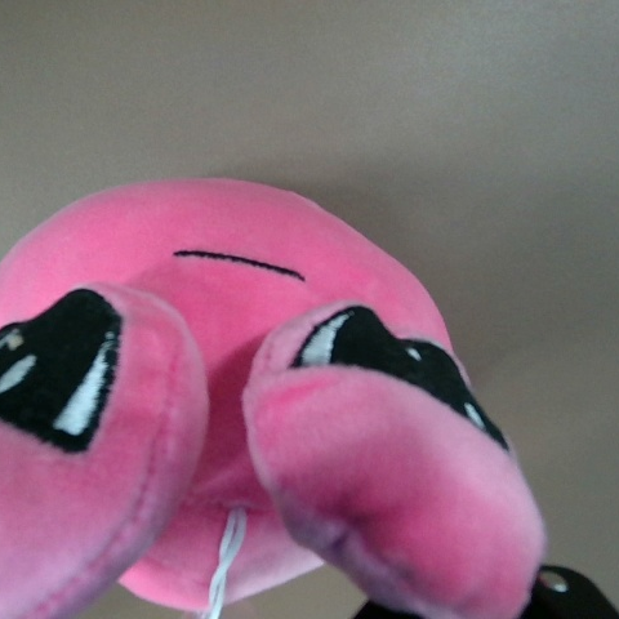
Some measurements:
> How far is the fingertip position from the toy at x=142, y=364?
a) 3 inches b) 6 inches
a
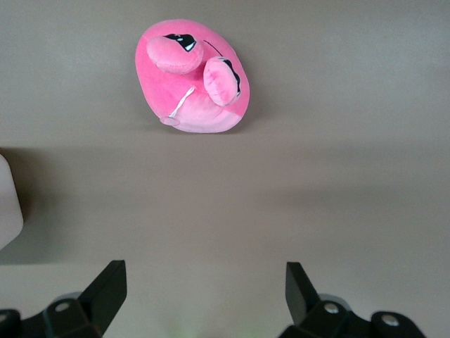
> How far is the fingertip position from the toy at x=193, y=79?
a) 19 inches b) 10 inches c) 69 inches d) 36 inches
b
